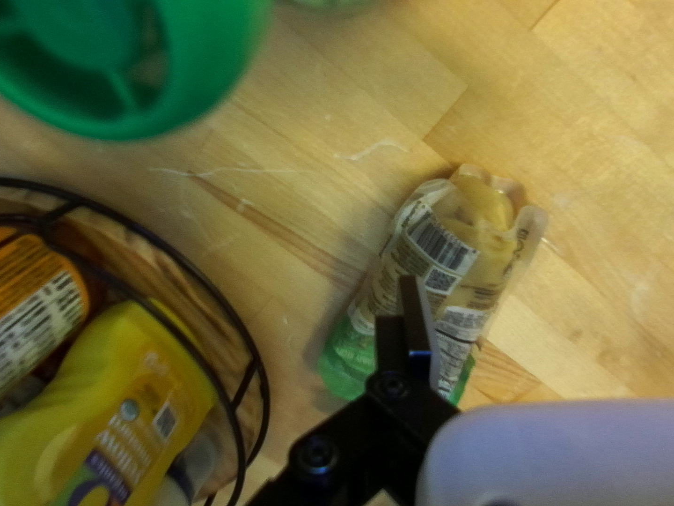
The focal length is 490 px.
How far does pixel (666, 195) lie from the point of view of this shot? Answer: 0.199 meters
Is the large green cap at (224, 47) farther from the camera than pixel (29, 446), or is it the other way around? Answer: pixel (29, 446)
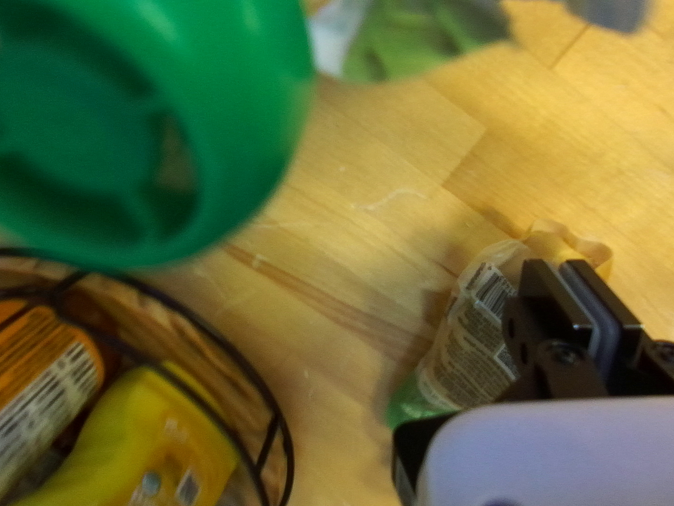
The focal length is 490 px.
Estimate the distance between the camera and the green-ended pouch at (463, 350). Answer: 0.190 meters
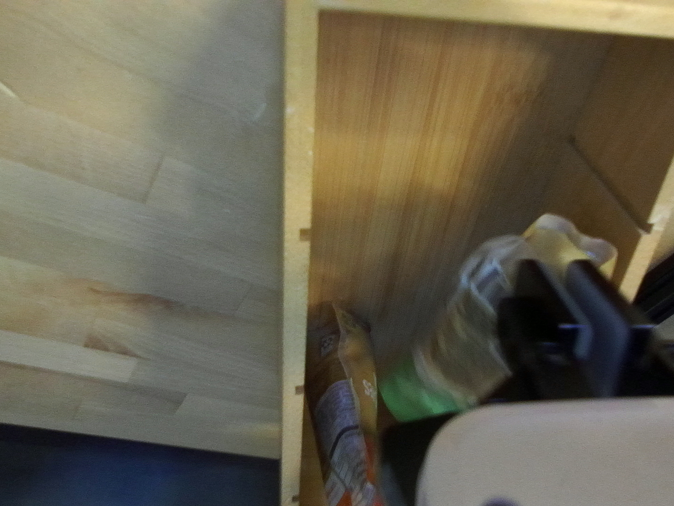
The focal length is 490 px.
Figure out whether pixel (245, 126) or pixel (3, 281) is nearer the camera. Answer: pixel (245, 126)
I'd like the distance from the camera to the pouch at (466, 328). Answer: 0.178 meters
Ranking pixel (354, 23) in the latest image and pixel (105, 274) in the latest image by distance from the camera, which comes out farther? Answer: pixel (105, 274) in the latest image
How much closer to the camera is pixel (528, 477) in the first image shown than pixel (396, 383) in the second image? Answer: 0.180 meters
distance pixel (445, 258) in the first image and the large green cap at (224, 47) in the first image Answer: 0.152 meters
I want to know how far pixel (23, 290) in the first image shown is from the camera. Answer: 0.193 meters
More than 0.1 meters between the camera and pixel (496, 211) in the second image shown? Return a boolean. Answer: true
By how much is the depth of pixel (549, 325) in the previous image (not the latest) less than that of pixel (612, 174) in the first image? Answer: 0.070 meters
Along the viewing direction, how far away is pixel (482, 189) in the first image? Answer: 0.194 meters
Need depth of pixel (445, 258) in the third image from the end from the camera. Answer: 0.191 meters
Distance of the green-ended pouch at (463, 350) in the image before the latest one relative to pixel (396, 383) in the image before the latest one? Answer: 0.067 meters
